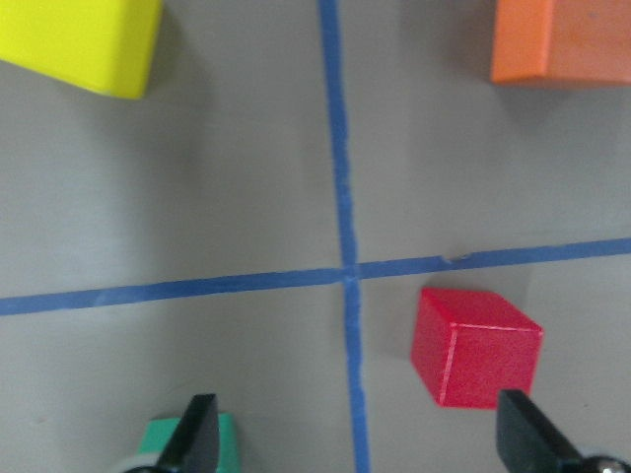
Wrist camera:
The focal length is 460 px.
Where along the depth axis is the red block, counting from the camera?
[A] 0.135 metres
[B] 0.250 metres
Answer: B
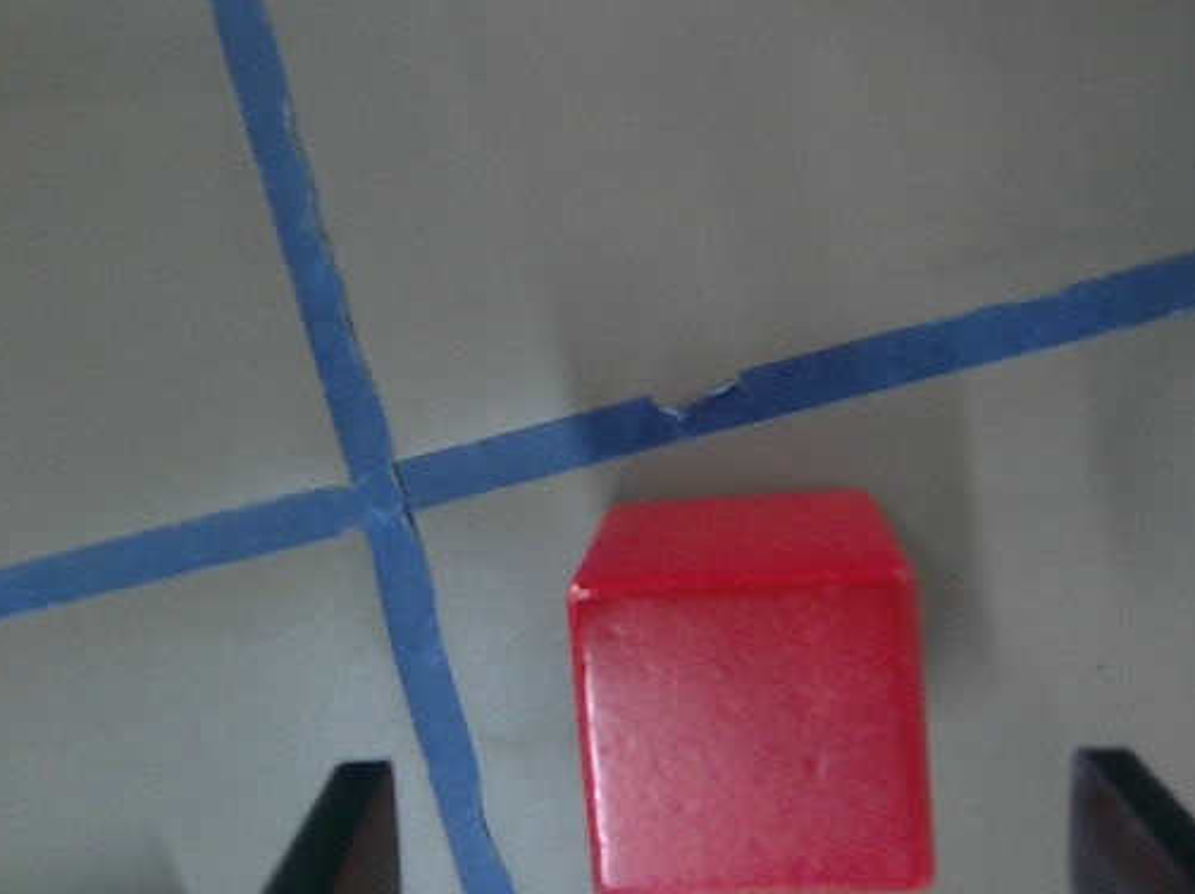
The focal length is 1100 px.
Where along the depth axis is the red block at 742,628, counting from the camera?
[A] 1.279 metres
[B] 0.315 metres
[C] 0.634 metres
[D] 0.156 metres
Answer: D
